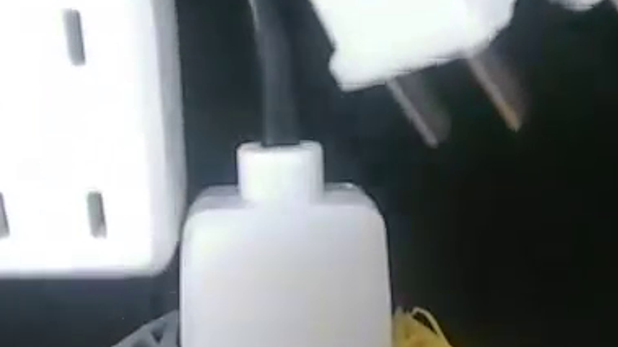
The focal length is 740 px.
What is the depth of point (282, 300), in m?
0.104
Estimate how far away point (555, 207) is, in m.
0.110
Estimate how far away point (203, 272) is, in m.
0.103
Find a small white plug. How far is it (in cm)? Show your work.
Pixel: (286, 329)
Edge pixels: (181, 333), (392, 333)
Size in pixels = 392 - 181 = 211 px
True size ≈ 3.0 cm
Depth = focal length × true size / size in pixels = 740 × 3.0 / 211 = 10.5 cm
